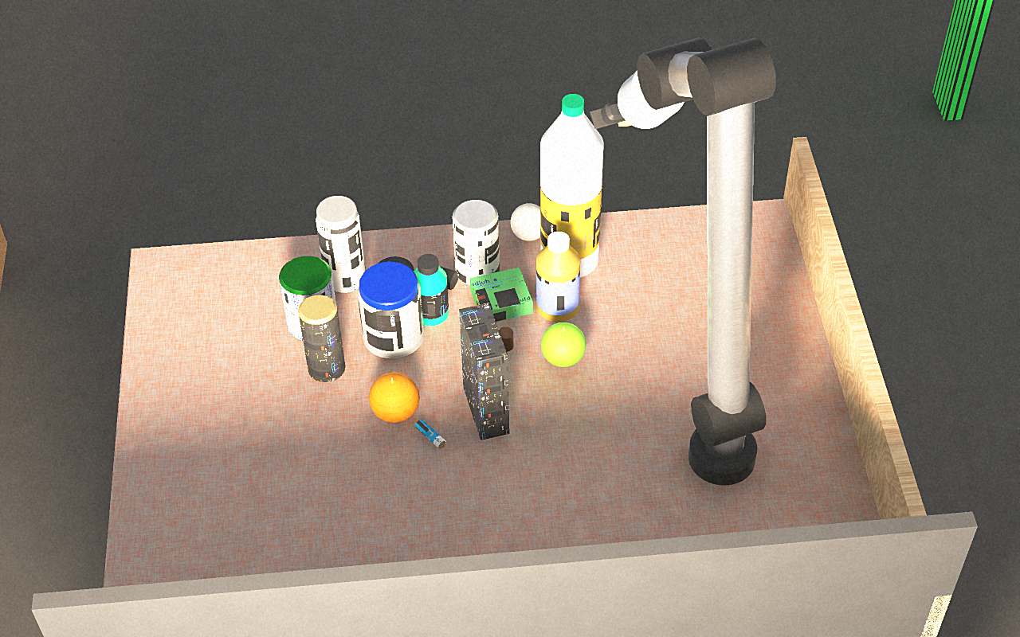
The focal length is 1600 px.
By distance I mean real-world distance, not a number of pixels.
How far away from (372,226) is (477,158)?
319 mm

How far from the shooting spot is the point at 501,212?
11.831 feet

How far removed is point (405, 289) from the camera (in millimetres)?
2217

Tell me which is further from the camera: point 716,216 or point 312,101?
point 312,101

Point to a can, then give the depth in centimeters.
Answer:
(322, 338), 218.5 centimeters

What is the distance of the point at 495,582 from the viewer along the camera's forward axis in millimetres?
1774

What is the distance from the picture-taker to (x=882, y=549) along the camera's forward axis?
180.0 cm

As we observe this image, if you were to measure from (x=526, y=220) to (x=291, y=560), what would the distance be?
642 millimetres

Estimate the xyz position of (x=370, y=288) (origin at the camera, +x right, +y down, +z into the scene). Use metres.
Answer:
(-0.193, -0.041, 2.219)

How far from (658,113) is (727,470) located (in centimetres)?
48.6

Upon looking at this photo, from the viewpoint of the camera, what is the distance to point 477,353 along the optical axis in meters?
2.073

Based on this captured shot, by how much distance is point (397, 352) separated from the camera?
2273 mm

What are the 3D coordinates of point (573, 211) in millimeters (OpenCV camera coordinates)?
(90, -152, 2279)

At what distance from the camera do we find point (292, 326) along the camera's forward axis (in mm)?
2298

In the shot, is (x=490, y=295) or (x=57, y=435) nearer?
(x=490, y=295)

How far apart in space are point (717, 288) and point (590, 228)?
1.384ft

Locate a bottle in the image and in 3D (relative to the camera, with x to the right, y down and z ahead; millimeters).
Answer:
[433, 290], at (-109, -40, 2272)

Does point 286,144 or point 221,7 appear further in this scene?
point 221,7

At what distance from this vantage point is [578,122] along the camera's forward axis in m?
2.190
